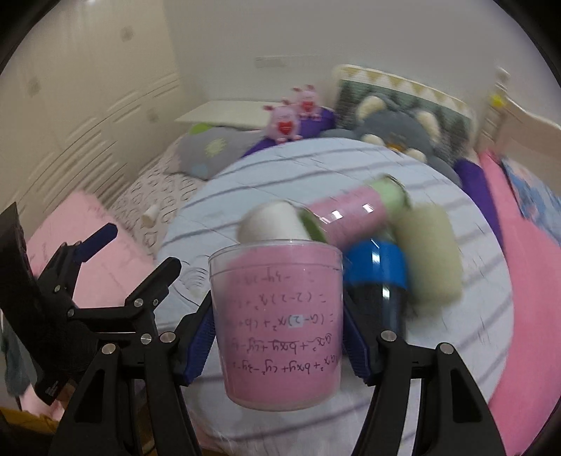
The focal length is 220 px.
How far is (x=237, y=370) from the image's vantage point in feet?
0.249

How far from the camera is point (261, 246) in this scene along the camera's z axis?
85 millimetres

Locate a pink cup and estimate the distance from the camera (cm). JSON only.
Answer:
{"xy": [276, 322], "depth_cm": 7.6}

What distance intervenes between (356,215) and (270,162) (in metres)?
0.222

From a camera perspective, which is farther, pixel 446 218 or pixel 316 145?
pixel 316 145

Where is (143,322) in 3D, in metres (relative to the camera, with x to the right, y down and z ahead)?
(-0.082, 0.051, 0.108)

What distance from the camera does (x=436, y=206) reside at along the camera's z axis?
189 millimetres

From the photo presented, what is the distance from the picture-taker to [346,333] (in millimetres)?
89

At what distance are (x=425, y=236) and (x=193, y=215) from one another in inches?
12.12

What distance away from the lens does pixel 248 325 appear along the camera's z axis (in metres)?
0.078

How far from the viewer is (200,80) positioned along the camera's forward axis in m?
1.338

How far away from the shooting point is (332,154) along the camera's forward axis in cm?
38.0

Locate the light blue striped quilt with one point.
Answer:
(351,182)

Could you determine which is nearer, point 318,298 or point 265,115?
point 318,298

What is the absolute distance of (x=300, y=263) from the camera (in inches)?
3.29

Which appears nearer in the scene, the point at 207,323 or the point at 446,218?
the point at 207,323

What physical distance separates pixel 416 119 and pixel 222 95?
4.610ft

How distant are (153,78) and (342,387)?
81.11 inches

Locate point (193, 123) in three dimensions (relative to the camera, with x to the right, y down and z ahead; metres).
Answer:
(-0.558, -0.778, 1.224)
